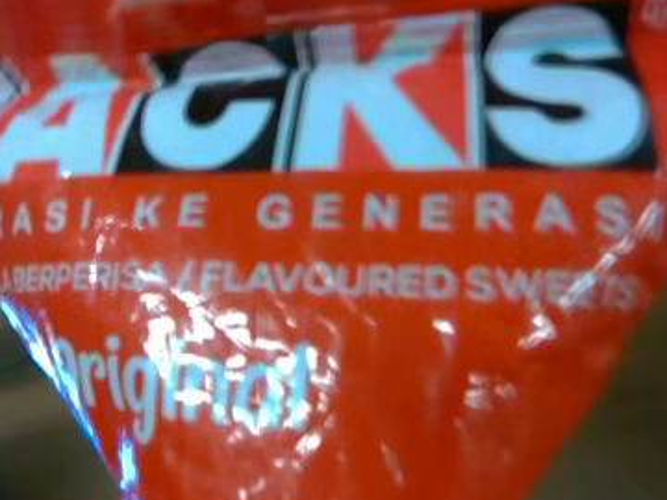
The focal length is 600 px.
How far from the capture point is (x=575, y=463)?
0.278m

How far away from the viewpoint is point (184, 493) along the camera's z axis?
66mm

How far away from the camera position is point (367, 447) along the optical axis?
6.8 centimetres

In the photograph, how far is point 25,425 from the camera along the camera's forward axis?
290 millimetres

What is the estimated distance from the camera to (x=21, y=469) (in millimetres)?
276

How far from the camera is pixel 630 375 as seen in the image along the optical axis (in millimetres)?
308
